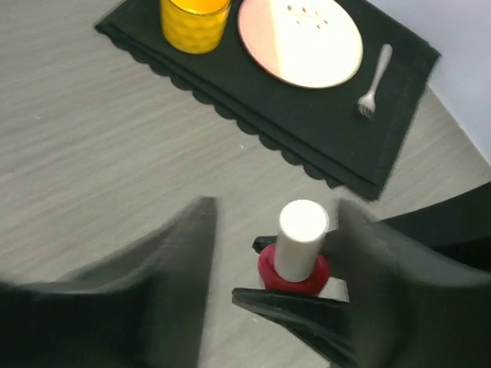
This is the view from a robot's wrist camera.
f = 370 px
Tell me the sideways offset of the white cap @ 305,219 relative to the end effector. In cm, please. Reply in plain English.
Answer:
That's 0.9 cm right.
How far from the camera would you say the white cap @ 305,219 is, in cm? Reply in plain English.
Answer:
Maybe 11.9 cm.
